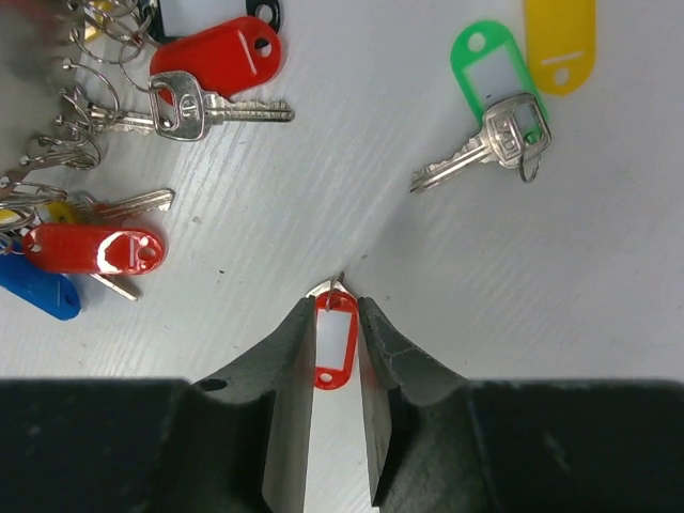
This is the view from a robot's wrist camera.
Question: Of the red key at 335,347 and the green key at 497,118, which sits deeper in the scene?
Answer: red key

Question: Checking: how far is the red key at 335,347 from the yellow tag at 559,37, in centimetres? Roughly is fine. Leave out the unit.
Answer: 14

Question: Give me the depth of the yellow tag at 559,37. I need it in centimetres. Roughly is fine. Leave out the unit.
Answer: 14

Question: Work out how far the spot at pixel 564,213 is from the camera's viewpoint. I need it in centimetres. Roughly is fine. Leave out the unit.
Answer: 16

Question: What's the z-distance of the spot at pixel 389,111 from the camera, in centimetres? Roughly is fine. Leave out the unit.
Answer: 15

